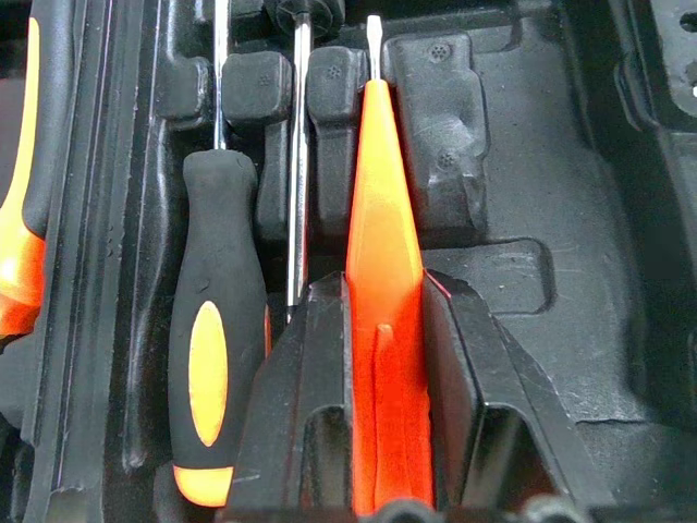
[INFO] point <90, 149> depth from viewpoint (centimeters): 10.1
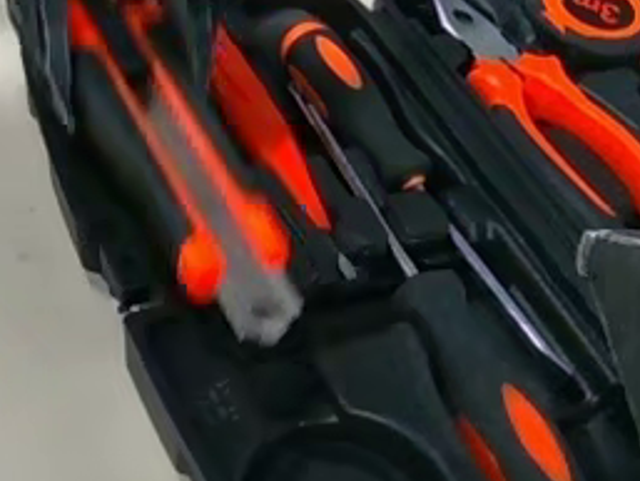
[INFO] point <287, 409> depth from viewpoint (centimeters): 26.9
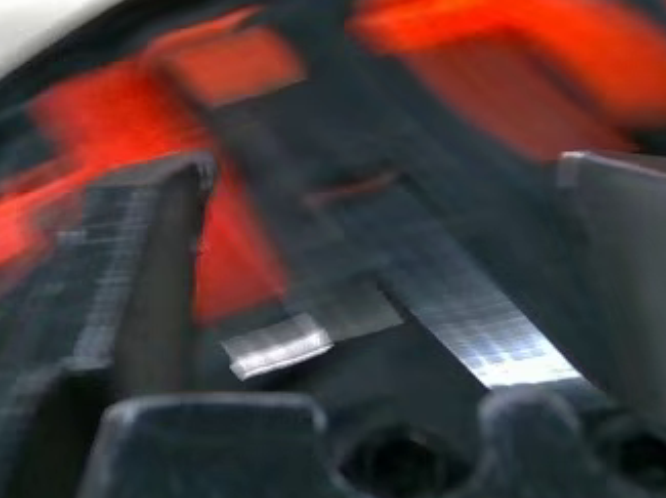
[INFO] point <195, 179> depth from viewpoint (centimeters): 10.2
